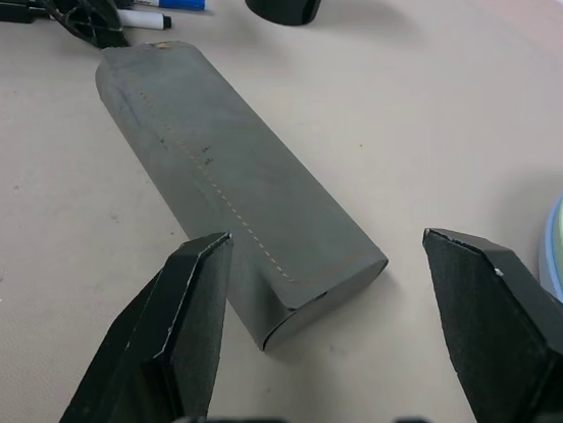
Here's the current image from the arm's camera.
<question>Determine the distance from the light blue plate near (x=549, y=255) to the point at (x=267, y=348). Reply in plain English.</question>
<answer>Looks like 0.139 m.</answer>
<question>What's the distance to the point at (x=560, y=313) from the camera position? Reply in plain English.</question>
<answer>Around 0.065 m.</answer>
<question>What is the distance between the camera and the light blue plate near (x=549, y=255)? Reply in plain English.</question>
<answer>The camera is 0.185 m from the light blue plate near (x=549, y=255).</answer>
<question>Between the point at (x=290, y=234) and the point at (x=195, y=1), what's the distance? Reply in plain English.</question>
<answer>It comes to 0.213 m.</answer>
<question>Can you measure the point at (x=560, y=313) to the point at (x=104, y=100)? Reply in plain English.</question>
<answer>Approximately 0.190 m.</answer>
<question>Judging by depth only, is the point at (x=267, y=348) nearer to the viewer than the point at (x=184, y=82)? True or false?</question>
<answer>True.</answer>
<question>From this vantage point, how far off is the point at (x=290, y=234)? Reply in plain English.</question>
<answer>Looks like 0.136 m.</answer>
<question>For the point at (x=104, y=100) and the point at (x=195, y=1), whose distance to the camera is larger? Reply in plain English.</question>
<answer>I'd go with the point at (x=195, y=1).</answer>
